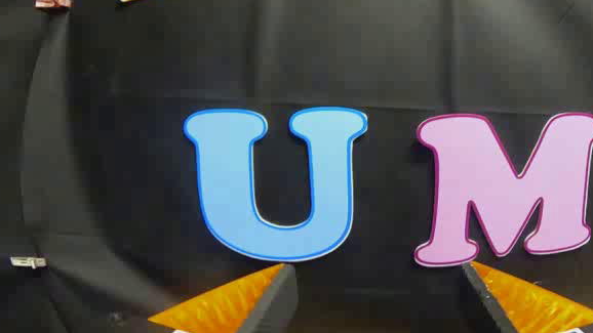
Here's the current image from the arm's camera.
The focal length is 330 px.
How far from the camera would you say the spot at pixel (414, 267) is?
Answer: 54.6 cm
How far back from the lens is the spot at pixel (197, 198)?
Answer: 62.1 cm
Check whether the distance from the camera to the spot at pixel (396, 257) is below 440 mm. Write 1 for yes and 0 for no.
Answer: 0
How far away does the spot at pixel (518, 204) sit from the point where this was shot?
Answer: 46.7 cm
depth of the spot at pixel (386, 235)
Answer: 54.8 cm
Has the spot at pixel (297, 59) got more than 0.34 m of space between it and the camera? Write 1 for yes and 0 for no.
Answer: 1
